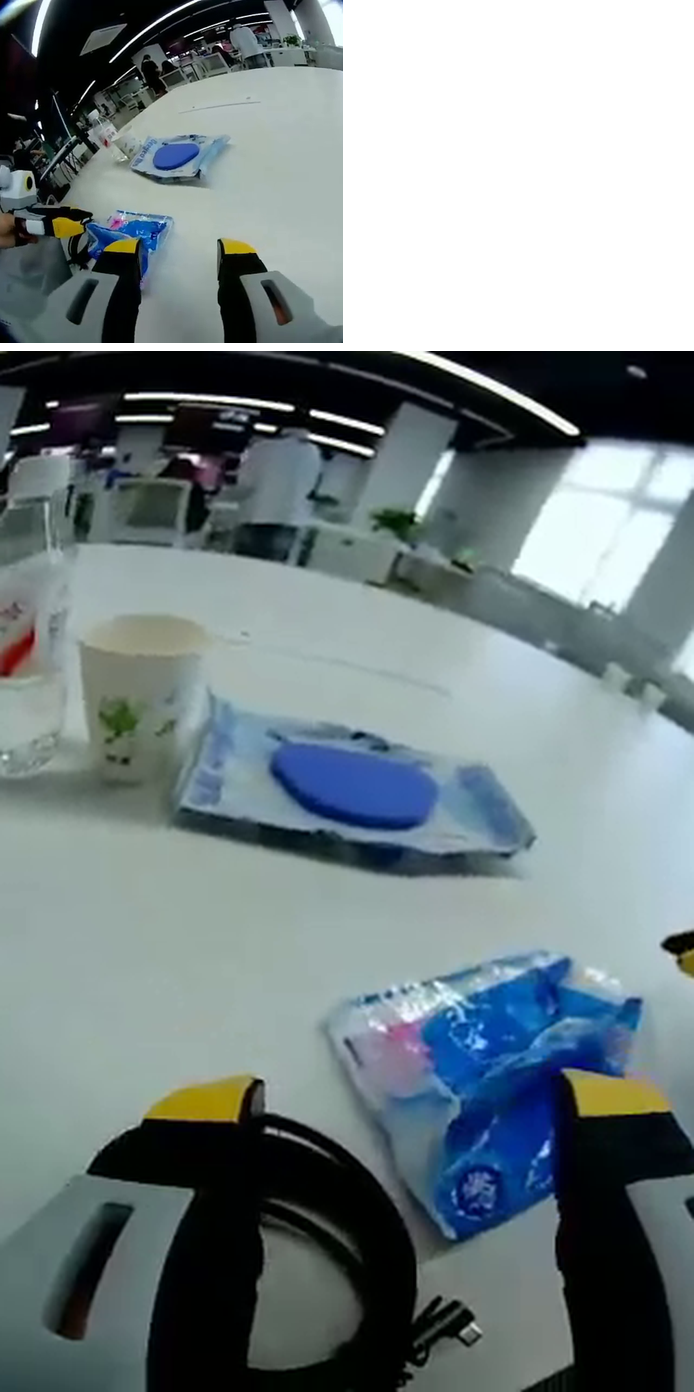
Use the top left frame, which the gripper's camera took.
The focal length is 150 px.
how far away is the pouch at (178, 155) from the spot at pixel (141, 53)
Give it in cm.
My estimate is 624.1 centimeters.
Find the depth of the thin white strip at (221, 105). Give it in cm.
The camera is 40.9 centimeters from the thin white strip at (221, 105).
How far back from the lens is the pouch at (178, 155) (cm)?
It's roughly 28.8 centimeters from the lens.
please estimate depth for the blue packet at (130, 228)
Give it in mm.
About 205 millimeters from the camera.
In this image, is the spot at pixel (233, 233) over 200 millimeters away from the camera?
No.
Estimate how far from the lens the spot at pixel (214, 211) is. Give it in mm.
178 millimeters, roughly.
